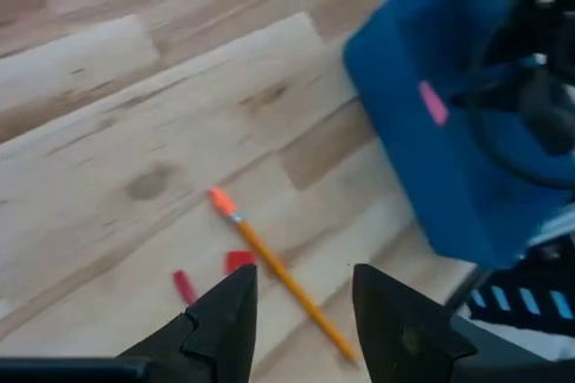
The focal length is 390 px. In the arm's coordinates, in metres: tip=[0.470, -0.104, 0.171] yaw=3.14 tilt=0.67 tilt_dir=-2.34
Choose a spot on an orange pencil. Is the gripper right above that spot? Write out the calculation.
Orange pencil: pixel (224, 206)
Going straight down, the gripper lands at: (165, 271)
Offset right in the picture ≈ 0.040 m
Offset up in the picture ≈ 0.048 m
Picture right, in the arm's axes = (cos(yaw), sin(yaw)) = (cos(3.14), sin(3.14)) = (-1.000, 0.002)
Picture up, in the arm's axes = (-sin(yaw), cos(yaw)) = (-0.002, -1.000)
Move = offset right × picture right + offset up × picture up = 0.040 × (-1.000, 0.002) + 0.048 × (-0.002, -1.000) = (-0.040, -0.048) m
Target = tip + move = (0.470, -0.104) + (-0.040, -0.048) = (0.430, -0.152) m
Distance to move = √((-0.040)² + (-0.048)²) = 0.062 m
Lined up (within 0.02 m)? 0.062 ≥ 0.02, so no
